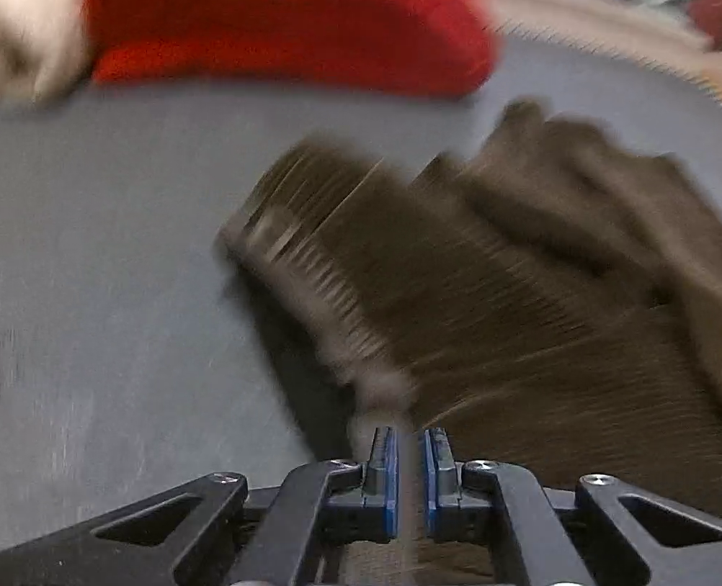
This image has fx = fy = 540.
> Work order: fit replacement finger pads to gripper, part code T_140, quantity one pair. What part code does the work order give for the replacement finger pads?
T_140
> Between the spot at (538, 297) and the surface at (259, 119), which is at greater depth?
The surface at (259, 119).
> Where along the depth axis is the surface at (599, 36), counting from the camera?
Around 127.1 centimetres.
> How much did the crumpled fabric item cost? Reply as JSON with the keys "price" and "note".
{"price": null, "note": "The photo can't show what the fabric item cost."}
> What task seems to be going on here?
A gripper seems to be handling or about to pick up a piece of fabric lying on a flat surface.
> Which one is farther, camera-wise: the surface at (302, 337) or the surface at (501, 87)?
The surface at (501, 87).
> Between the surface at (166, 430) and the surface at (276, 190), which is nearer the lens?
The surface at (166, 430).
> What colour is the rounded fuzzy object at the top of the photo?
It is bright red.
